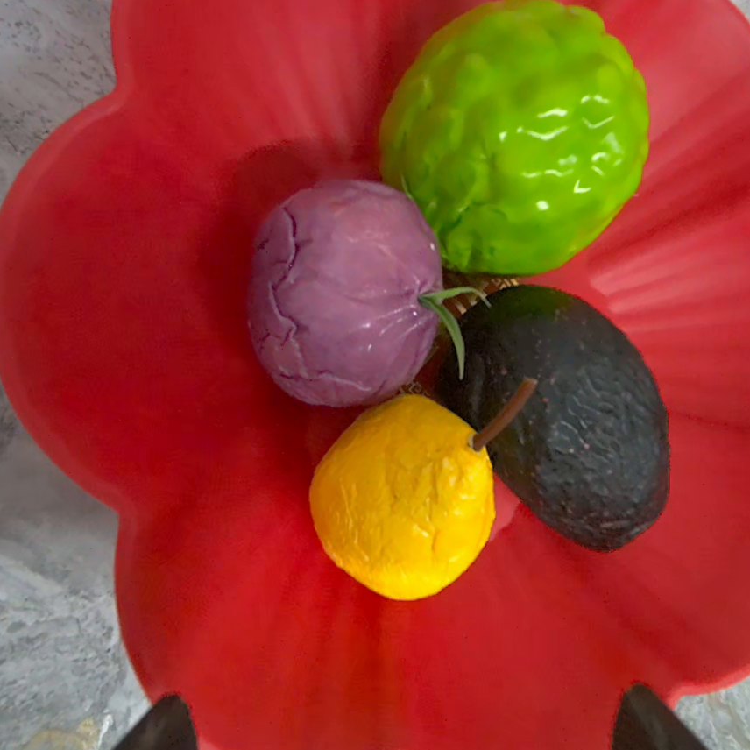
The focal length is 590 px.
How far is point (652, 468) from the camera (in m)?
0.17
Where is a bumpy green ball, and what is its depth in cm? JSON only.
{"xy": [517, 137], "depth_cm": 14.7}
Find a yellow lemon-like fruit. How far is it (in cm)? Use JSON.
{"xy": [399, 500], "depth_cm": 14.9}
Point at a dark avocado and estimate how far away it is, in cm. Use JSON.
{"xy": [571, 420], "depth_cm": 16.2}
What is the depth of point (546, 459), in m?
0.17
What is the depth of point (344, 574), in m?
0.18
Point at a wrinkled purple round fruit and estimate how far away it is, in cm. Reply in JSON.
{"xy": [343, 290], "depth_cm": 14.2}
